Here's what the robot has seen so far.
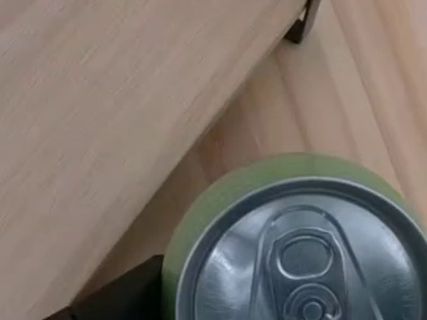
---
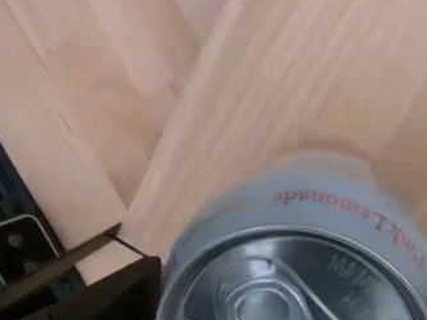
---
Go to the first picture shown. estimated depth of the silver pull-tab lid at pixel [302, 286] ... 8.4 centimeters
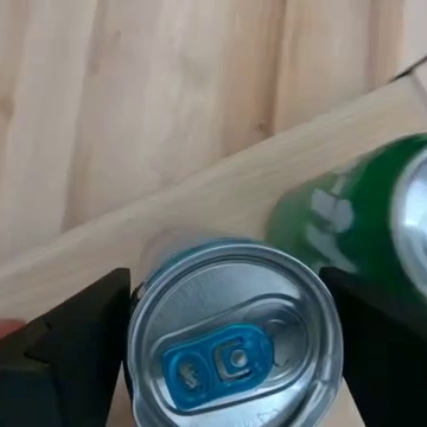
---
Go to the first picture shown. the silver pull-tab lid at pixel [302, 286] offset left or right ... left by 0.3 centimeters
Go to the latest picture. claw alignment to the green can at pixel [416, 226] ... right by 5.2 centimeters; up by 1.5 centimeters
